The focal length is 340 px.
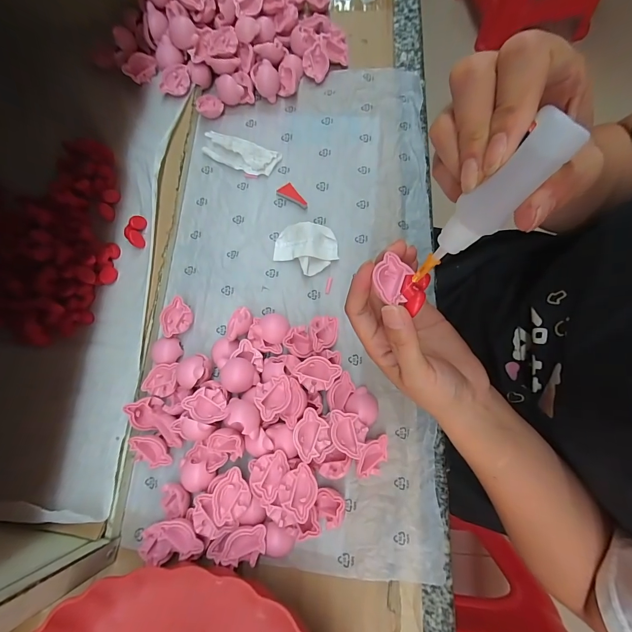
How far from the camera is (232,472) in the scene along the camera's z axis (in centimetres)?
26.2

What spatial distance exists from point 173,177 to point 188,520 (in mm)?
316

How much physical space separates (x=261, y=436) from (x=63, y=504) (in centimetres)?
16.7

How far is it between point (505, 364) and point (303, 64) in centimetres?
38.0

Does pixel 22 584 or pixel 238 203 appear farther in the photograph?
pixel 238 203

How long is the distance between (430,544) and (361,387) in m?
0.129

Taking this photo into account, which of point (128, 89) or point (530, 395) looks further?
point (128, 89)

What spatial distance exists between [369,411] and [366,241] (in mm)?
157

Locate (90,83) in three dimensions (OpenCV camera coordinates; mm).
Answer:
(-254, -261, 381)

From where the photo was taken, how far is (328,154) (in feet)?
1.151

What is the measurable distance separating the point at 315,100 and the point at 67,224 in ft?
0.938

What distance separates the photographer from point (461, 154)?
14.7 cm

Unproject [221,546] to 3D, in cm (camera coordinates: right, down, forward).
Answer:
(-7.2, 17.5, 25.7)

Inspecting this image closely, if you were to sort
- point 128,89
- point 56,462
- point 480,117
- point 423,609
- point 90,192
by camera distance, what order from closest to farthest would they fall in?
point 480,117, point 423,609, point 56,462, point 90,192, point 128,89

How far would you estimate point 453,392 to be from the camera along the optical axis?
21.2 centimetres

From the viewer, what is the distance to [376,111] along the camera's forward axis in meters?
0.361

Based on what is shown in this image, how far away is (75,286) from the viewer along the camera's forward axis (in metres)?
0.313

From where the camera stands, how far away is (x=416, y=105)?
1.191ft

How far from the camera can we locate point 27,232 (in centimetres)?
31.3

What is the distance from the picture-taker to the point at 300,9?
0.409 metres

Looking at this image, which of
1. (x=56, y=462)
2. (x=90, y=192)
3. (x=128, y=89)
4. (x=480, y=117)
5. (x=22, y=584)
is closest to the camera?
(x=480, y=117)

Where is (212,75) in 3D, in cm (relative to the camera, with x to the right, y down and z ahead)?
(-11.6, -26.8, 37.7)

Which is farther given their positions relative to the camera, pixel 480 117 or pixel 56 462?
pixel 56 462
